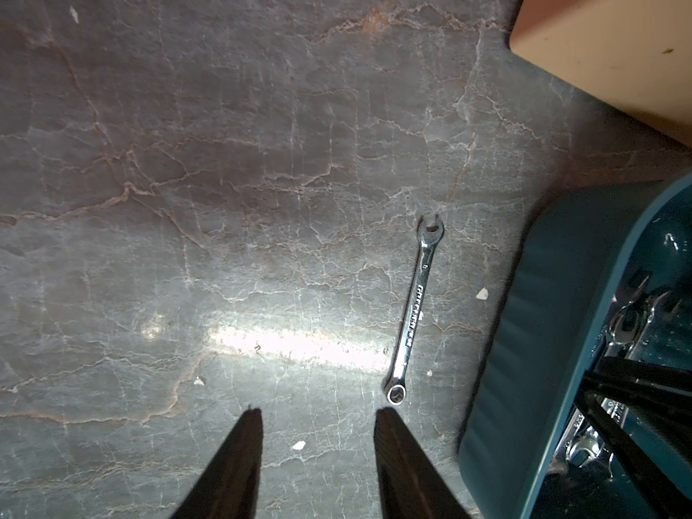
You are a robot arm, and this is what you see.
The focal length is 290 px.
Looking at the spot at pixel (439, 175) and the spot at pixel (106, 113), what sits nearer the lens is the spot at pixel (106, 113).
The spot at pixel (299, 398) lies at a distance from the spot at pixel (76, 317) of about 13.6cm.
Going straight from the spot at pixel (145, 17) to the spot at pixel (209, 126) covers 5.1cm.
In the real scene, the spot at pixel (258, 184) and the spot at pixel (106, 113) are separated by 7.8cm, point to point.
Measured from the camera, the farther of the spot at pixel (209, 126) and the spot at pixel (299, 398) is the spot at pixel (299, 398).
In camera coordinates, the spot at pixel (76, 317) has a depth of 14.4cm.
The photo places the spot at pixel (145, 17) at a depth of 12.7cm.
